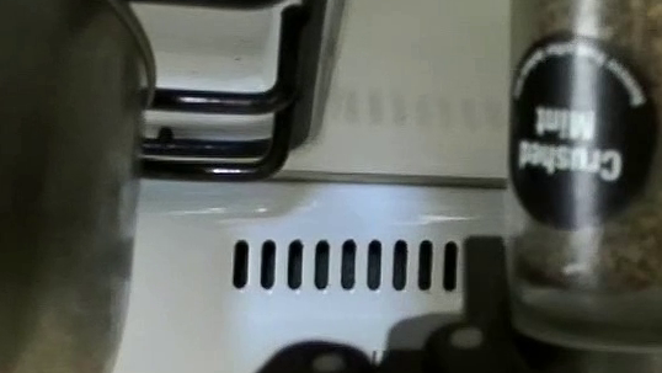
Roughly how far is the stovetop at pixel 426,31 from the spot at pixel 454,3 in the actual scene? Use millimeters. Looks like 18 millimeters.
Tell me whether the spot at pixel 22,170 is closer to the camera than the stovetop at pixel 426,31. Yes
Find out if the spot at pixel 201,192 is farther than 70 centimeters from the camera No
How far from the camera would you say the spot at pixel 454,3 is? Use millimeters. I'd estimate 245 millimeters.
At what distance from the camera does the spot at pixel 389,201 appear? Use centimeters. About 38.0 centimeters from the camera.
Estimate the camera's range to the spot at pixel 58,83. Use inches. It's 6.6 inches away.
